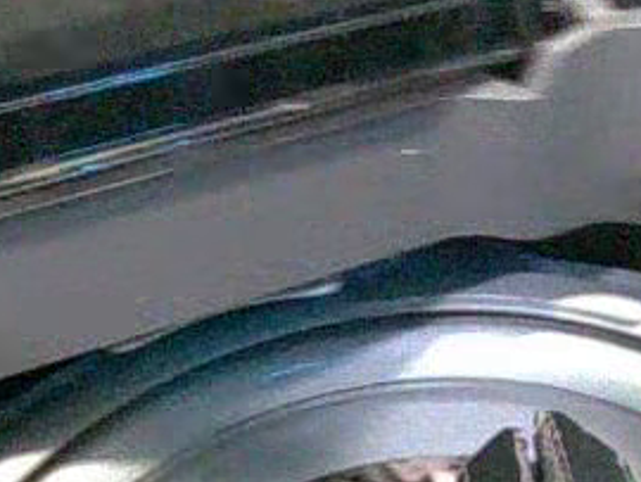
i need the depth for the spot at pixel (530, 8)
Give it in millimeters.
about 397 mm
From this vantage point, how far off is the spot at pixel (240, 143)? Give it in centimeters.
about 37.3 cm
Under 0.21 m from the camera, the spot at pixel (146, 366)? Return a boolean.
false
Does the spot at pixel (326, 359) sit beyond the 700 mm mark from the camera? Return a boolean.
false
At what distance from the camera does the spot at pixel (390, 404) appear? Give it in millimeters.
about 475 mm
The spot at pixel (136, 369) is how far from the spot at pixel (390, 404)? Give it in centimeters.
about 12.3 cm
